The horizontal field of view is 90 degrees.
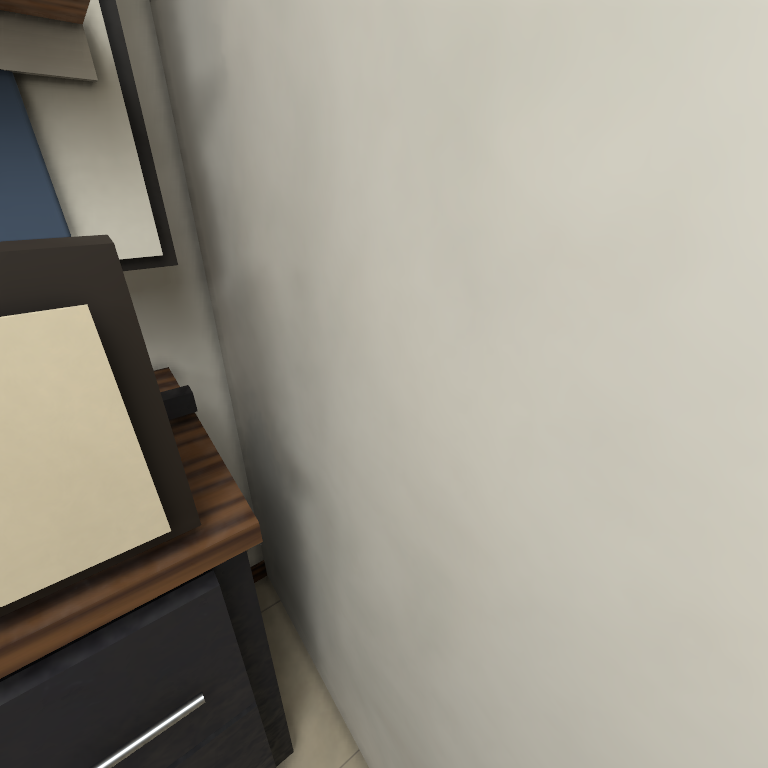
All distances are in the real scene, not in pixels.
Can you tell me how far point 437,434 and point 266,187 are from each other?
469mm

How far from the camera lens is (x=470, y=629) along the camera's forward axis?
19.42 inches

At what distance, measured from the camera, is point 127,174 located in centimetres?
63.2

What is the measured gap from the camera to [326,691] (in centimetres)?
136.4

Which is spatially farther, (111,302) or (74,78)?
(74,78)

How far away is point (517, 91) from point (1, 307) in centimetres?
48.4

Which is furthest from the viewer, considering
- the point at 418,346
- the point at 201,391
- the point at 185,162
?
the point at 201,391

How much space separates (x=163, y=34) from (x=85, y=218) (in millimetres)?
468

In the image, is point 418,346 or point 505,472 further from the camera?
point 418,346

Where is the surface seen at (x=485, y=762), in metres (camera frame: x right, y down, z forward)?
(0.149, 0.555, 0.565)

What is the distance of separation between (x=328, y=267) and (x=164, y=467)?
0.358m

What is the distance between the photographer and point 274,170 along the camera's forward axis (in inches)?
22.17

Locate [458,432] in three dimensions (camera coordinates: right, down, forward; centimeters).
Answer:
(7.8, 5.1, 40.2)

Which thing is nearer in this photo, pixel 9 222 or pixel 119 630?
pixel 9 222

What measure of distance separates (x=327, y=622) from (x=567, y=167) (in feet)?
3.951

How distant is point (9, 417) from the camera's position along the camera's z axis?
14.92 inches

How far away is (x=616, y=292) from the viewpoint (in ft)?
0.794

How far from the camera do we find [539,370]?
303 millimetres

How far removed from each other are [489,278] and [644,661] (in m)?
0.326

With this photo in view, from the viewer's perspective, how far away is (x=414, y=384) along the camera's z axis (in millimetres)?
439

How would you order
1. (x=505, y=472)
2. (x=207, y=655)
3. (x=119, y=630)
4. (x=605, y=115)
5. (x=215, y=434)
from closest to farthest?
(x=605, y=115) < (x=505, y=472) < (x=119, y=630) < (x=207, y=655) < (x=215, y=434)

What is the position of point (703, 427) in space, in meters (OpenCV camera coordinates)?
(0.187, 0.025, 0.225)

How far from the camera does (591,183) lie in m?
0.236
